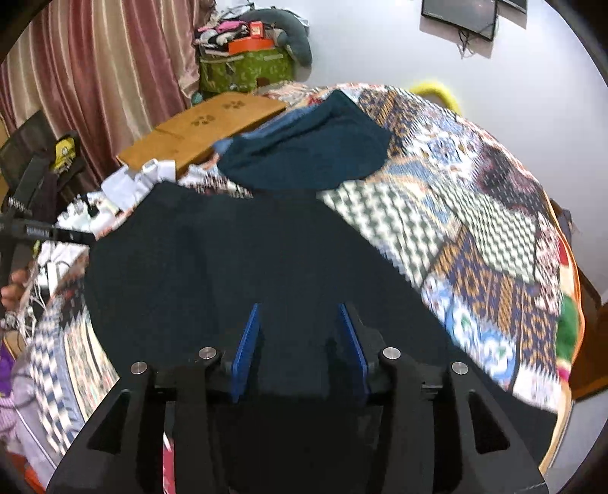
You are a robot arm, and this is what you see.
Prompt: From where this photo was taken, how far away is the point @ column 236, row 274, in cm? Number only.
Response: 18.8

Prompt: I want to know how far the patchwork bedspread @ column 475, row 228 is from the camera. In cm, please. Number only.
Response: 30.4

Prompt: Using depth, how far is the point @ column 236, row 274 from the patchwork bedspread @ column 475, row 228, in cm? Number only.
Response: 36.6

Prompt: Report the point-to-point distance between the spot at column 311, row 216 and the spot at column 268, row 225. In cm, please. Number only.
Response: 4.6

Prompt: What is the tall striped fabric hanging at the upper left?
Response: It is a curtain.

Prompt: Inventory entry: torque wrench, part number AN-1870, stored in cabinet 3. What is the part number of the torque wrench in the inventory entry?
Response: The torque wrench's part number is AN-1870.

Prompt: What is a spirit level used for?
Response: A spirit level is used to check whether a surface is perfectly horizontal or vertical.

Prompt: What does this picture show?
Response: A black two-fingered gripper is held over dark cloth spread on a bed with a patchwork cover, in a cluttered room with striped curtains.

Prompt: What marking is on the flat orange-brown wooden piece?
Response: Paw prints

